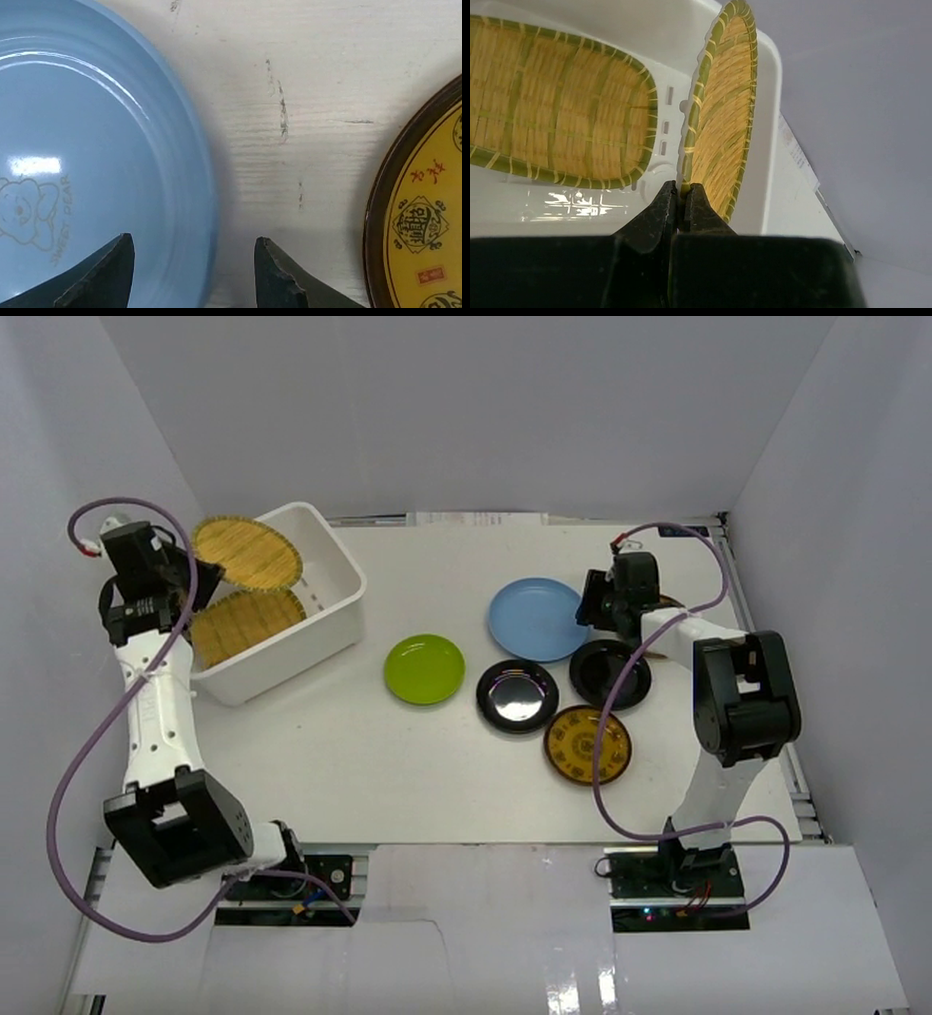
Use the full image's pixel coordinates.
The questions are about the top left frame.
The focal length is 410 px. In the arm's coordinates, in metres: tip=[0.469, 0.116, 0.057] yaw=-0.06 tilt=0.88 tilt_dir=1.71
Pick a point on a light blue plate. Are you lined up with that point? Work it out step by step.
Light blue plate: pixel (31, 174)
Where the gripper would land if lowered straight down: (210, 237)
Error right in the picture: about -0.095 m
Error up in the picture: about 0.027 m
Picture right, in the arm's axes = (cos(yaw), sin(yaw)) = (cos(-0.06), sin(-0.06)) = (0.998, -0.060)
Picture up, in the arm's axes = (-sin(yaw), cos(yaw)) = (0.060, 0.998)
Move = error right * picture right + error up * picture up = -0.095 * (0.998, -0.060) + 0.027 * (0.060, 0.998) = (-0.093, 0.033) m
New position = tip + move = (0.469, 0.116) + (-0.093, 0.033) = (0.376, 0.149) m
Length of the move = sqrt((-0.093)^2 + 0.033^2) = 0.099 m
Lined up (within 0.02 m)? 0.099 >= 0.02, so no
